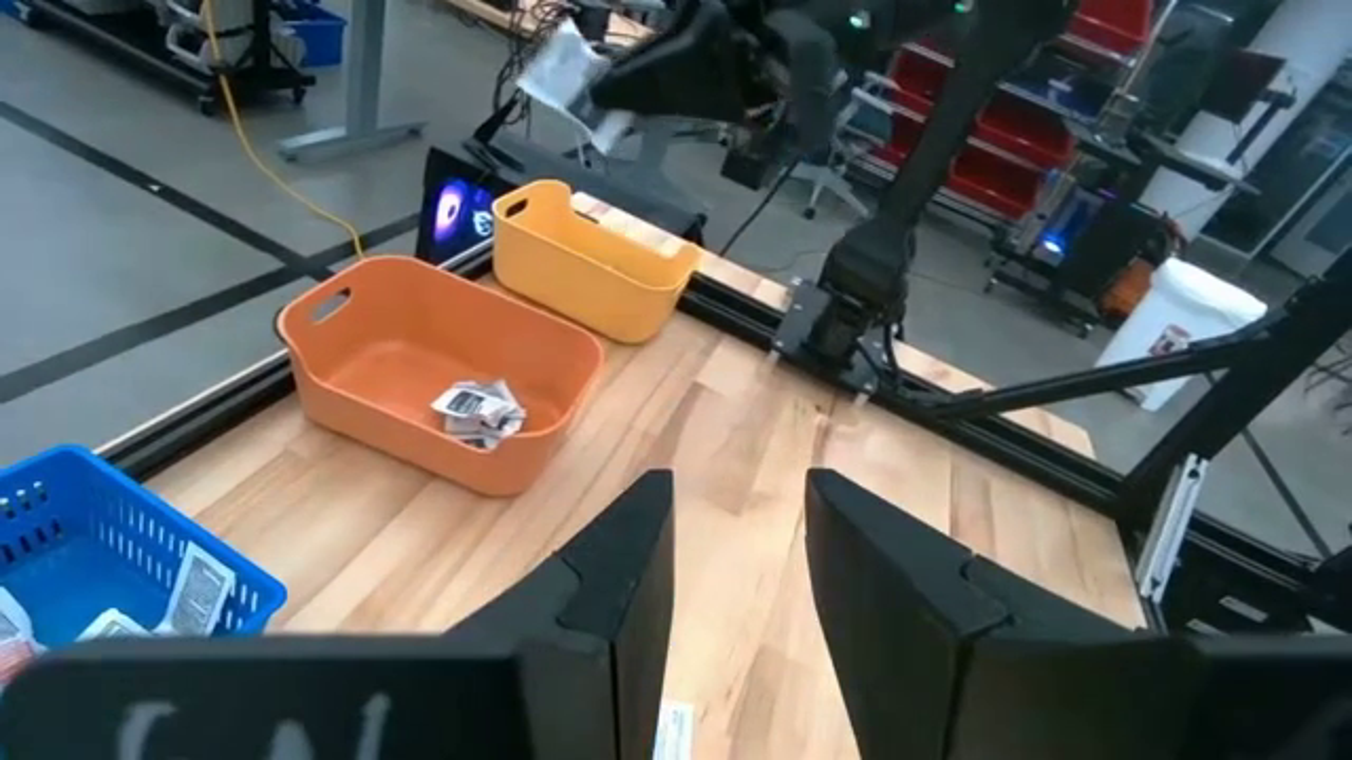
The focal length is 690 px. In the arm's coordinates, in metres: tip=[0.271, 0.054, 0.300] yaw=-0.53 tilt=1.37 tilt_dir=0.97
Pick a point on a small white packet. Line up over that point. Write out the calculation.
Small white packet: at (203, 581)
Spot straight below the gripper: below the picture
Offset right in the picture ≈ -0.174 m
Offset up in the picture ≈ 0.152 m
Picture right, in the arm's axes = (cos(yaw), sin(yaw)) = (cos(-0.53), sin(-0.53)) = (0.863, -0.506)
Picture up, in the arm's axes = (-sin(yaw), cos(yaw)) = (0.506, 0.863)
Move = offset right * picture right + offset up * picture up = -0.174 * (0.863, -0.506) + 0.152 * (0.506, 0.863) = (-0.073, 0.219) m
Target = tip + move = (0.271, 0.054) + (-0.073, 0.219) = (0.198, 0.273) m
Distance to move = sqrt((-0.073)^2 + 0.219^2) = 0.231 m
Already lined up (within 0.02 m)? 0.231 >= 0.02, so no
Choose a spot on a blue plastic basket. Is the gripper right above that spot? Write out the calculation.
Blue plastic basket: at (96, 539)
Spot straight below the gripper: below the picture
Offset right in the picture ≈ -0.247 m
Offset up in the picture ≈ 0.184 m
Picture right, in the arm's axes = (cos(yaw), sin(yaw)) = (cos(-0.53), sin(-0.53)) = (0.863, -0.506)
Picture up, in the arm's axes = (-sin(yaw), cos(yaw)) = (0.506, 0.863)
Move = offset right * picture right + offset up * picture up = -0.247 * (0.863, -0.506) + 0.184 * (0.506, 0.863) = (-0.120, 0.284) m
Target = tip + move = (0.271, 0.054) + (-0.120, 0.284) = (0.151, 0.338) m
Distance to move = sqrt((-0.120)^2 + 0.284^2) = 0.308 m
Lined up (within 0.02 m)? 0.308 >= 0.02, so no
